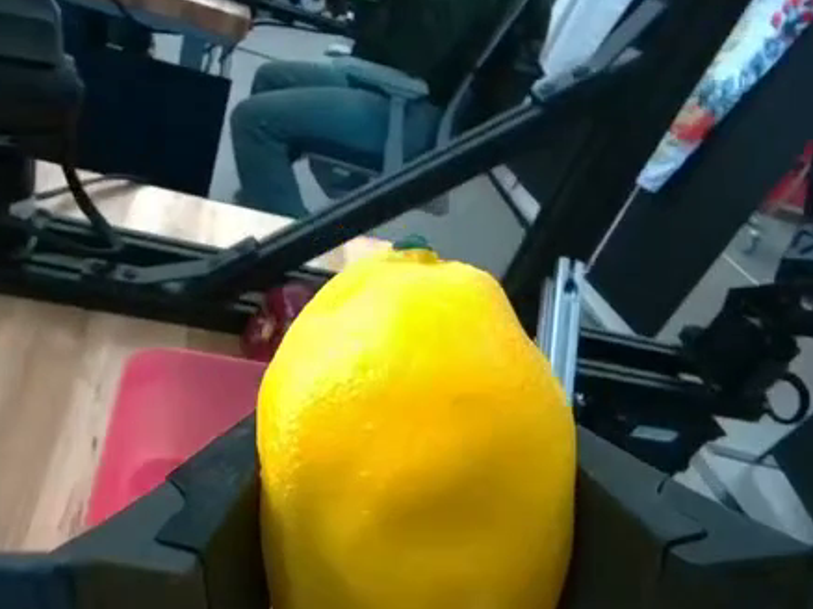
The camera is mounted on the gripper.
Estimate the distance between the fingertips and the yellow lemon at [414, 453]. I need it in millimetres. Return JSON.
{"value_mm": 37}
